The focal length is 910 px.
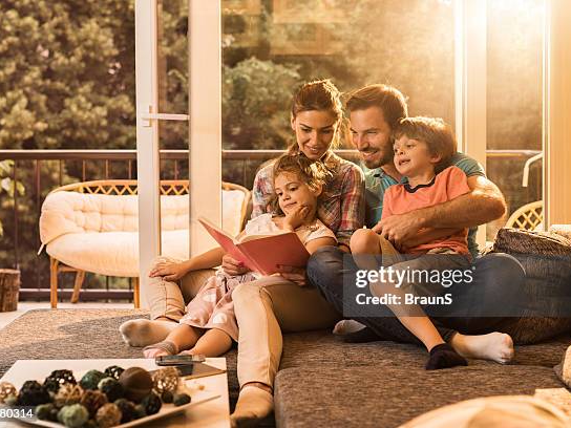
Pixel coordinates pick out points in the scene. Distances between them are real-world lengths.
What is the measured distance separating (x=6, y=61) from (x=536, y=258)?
6.73 metres

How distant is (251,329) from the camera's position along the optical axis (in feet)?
7.57

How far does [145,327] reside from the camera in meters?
2.47

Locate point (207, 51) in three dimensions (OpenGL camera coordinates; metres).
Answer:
(-0.28, 0.58, -3.26)

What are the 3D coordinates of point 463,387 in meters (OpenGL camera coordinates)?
(0.36, -0.36, -1.87)

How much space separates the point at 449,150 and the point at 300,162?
440mm

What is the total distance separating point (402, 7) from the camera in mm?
3271

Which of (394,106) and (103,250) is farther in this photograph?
(103,250)

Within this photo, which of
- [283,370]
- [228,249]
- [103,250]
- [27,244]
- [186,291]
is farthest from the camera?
[27,244]

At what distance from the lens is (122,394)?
163cm

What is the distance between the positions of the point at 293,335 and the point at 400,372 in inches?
22.5

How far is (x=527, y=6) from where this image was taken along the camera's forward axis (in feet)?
10.8

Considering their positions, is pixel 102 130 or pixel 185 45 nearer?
pixel 185 45

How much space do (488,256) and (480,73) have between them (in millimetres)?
1112

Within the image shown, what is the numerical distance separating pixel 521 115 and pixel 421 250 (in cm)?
102

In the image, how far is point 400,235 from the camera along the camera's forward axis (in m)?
2.46

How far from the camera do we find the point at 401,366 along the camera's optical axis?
7.02 feet

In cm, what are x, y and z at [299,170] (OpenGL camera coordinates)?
(4, 13, -268)

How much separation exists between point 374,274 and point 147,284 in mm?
909

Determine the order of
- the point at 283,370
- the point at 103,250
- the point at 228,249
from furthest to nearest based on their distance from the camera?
the point at 103,250 > the point at 228,249 > the point at 283,370

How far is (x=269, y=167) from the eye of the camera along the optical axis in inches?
116

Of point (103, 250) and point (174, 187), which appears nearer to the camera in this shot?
point (174, 187)

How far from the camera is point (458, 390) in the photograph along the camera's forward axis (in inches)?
72.4
